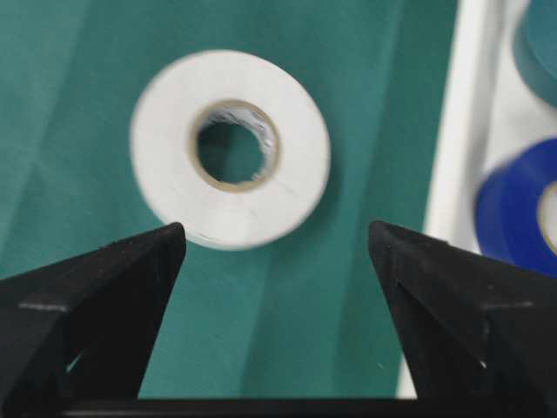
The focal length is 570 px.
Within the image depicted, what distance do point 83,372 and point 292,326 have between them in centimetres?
11.9

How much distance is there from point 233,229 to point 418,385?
0.340 feet

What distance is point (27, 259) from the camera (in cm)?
21.0

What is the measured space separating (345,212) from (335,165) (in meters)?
0.021

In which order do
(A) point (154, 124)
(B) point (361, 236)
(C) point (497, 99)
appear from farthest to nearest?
(C) point (497, 99), (B) point (361, 236), (A) point (154, 124)

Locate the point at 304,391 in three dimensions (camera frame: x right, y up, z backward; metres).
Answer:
(0.012, -0.069, -0.224)

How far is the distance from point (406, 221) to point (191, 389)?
4.47 inches

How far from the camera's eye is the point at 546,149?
0.240 meters

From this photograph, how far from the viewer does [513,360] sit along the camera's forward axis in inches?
3.13

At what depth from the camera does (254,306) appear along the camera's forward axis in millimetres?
226

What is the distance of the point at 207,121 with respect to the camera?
22.3cm

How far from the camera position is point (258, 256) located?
0.229 m

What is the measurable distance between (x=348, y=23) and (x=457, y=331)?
192 mm

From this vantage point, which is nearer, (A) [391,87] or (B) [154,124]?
(B) [154,124]

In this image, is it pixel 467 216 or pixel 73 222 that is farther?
pixel 467 216

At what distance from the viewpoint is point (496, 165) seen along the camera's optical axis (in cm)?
25.5

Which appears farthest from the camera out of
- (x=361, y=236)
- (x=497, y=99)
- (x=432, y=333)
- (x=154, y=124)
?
(x=497, y=99)

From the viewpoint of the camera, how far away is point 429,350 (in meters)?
0.122

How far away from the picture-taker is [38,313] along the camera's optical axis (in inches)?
3.41

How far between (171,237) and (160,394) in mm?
93

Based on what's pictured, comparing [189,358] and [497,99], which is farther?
[497,99]

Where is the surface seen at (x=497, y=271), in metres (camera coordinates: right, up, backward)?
(0.041, -0.010, -0.105)

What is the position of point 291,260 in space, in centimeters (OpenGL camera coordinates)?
(0.7, -1.8, -23.2)
